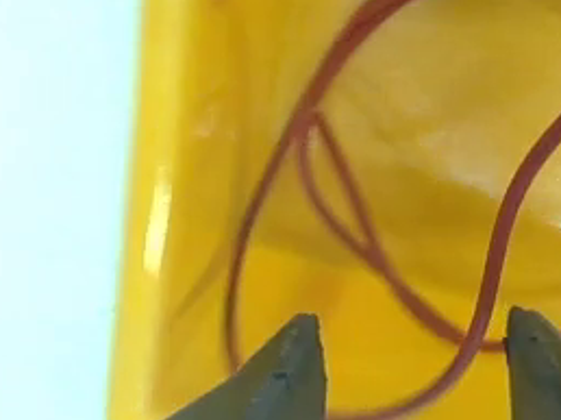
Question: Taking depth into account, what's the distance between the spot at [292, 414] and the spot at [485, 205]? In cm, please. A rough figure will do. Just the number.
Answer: 11

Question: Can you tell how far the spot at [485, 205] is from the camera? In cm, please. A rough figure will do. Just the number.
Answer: 23

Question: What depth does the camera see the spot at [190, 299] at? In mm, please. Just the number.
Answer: 191

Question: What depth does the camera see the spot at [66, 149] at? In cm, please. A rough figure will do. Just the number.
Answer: 25

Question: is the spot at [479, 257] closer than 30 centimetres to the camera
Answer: Yes

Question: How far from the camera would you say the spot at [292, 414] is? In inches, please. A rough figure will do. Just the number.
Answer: 5

